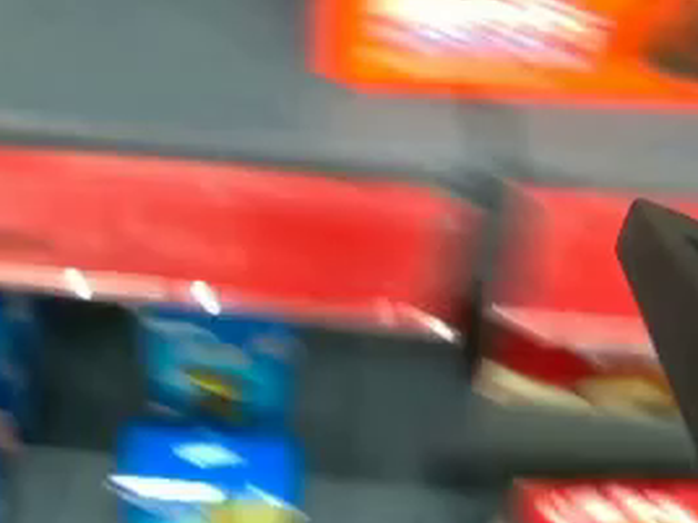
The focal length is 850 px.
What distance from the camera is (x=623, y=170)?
20.9 cm

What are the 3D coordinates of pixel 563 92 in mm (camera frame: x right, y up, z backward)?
(53, 42, -222)

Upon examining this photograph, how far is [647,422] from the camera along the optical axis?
0.578 meters

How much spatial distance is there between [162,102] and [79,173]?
2.8 centimetres

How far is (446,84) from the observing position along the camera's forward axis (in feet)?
0.716

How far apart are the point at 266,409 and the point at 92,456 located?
114 millimetres

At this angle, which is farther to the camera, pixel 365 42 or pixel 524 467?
pixel 524 467

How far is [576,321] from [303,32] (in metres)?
0.102

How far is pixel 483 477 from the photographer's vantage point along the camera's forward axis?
54.8 centimetres

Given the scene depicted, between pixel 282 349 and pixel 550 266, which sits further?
pixel 282 349

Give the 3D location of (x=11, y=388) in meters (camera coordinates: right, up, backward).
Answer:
(-0.204, -0.078, -0.501)

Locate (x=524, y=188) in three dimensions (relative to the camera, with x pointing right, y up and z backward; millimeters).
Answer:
(40, 17, -204)

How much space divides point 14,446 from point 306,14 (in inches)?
15.19

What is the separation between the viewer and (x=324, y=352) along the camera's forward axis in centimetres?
58.7

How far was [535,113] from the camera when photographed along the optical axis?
218 mm

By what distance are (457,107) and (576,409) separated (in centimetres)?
40.4

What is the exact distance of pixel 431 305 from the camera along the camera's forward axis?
21.6 centimetres

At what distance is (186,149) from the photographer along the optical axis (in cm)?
19.7

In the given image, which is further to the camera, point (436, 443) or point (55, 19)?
point (436, 443)

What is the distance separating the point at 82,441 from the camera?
20.76 inches

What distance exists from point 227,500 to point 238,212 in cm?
24.5
